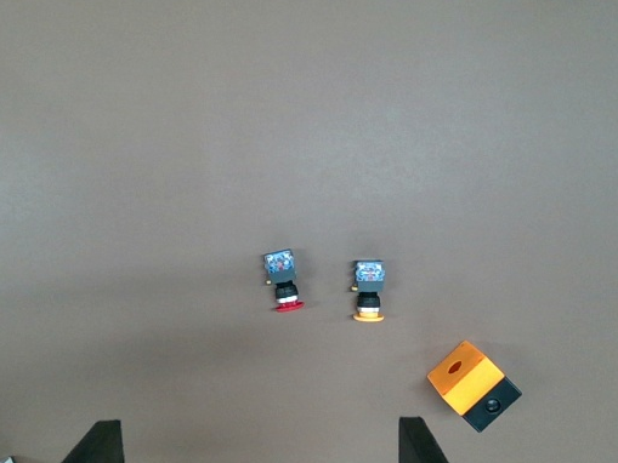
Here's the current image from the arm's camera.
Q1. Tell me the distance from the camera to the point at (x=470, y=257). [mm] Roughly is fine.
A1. Relative to the camera, the point at (x=470, y=257) sits at a depth of 616 mm.

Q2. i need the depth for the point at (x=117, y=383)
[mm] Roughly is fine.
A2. Looking through the camera, the point at (x=117, y=383) is about 620 mm away.

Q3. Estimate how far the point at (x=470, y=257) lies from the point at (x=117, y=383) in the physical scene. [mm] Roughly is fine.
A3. The point at (x=117, y=383) and the point at (x=470, y=257) are 502 mm apart.

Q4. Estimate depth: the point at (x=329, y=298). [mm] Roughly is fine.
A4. The range from the camera to the point at (x=329, y=298) is 617 mm.

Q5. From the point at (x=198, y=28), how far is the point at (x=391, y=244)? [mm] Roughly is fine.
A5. The 3D distance between the point at (x=198, y=28) and the point at (x=391, y=244) comes to 365 mm.

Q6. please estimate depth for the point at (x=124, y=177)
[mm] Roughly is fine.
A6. The estimated depth of the point at (x=124, y=177) from the camera is 604 mm.

